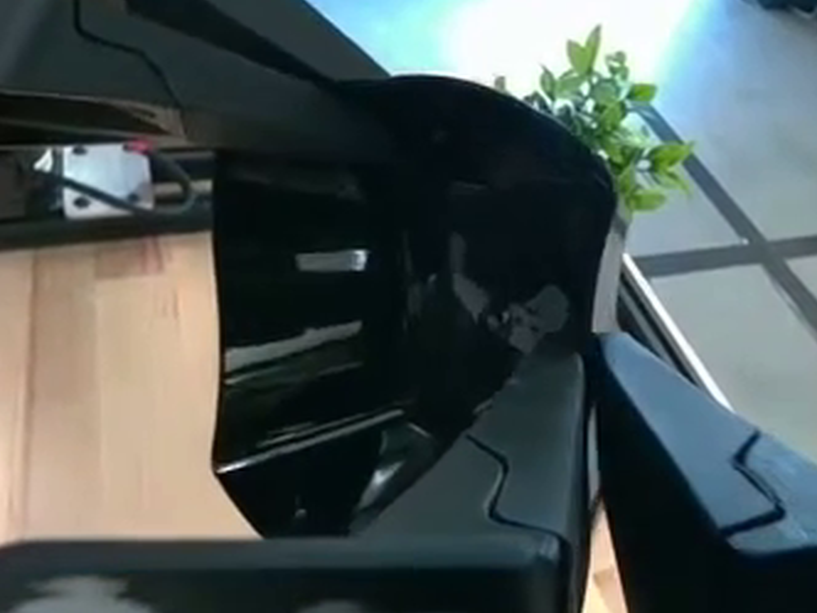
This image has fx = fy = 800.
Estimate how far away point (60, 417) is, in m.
0.409
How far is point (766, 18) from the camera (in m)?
3.276
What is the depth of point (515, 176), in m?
0.128
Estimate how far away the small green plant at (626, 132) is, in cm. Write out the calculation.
True span ≈ 11.3 cm
Endpoints: (563, 72), (688, 191)
Span in pixels = √((688 - 563)² + (191 - 72)²) = 173 px
Depth = focal length × true span / span in pixels = 800 × 11.3 / 173 = 52.3 cm
